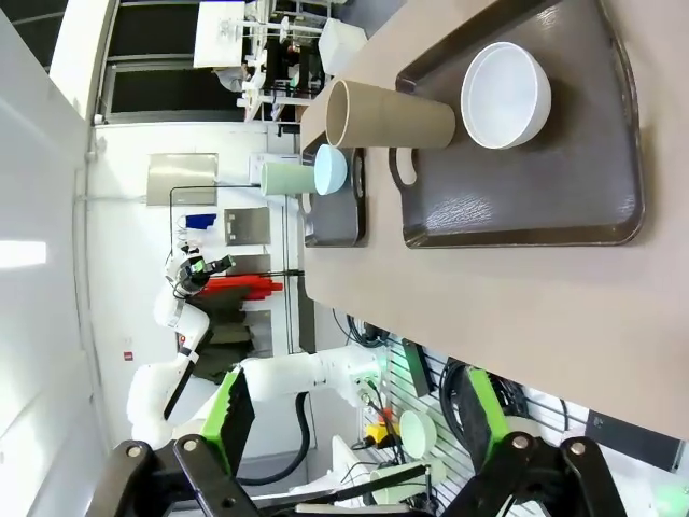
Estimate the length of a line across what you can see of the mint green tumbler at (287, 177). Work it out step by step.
Physical size ~ 7.5 cm
Opposite edges: (287, 164), (288, 194)
Size in the image = sqrt((288 - 287)**2 + (194 - 164)**2) = 30 px
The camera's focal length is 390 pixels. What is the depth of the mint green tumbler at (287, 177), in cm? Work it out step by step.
Depth = focal length * physical size / size in the image = 390 * 7.5 / 30 = 97.5 cm
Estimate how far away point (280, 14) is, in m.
2.907
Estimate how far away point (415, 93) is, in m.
0.582
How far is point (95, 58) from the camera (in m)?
3.506
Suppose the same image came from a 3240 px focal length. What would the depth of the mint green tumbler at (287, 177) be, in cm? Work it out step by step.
Depth = focal length * physical size / size in the image = 3240 * 7.5 / 30 = 810.0 cm
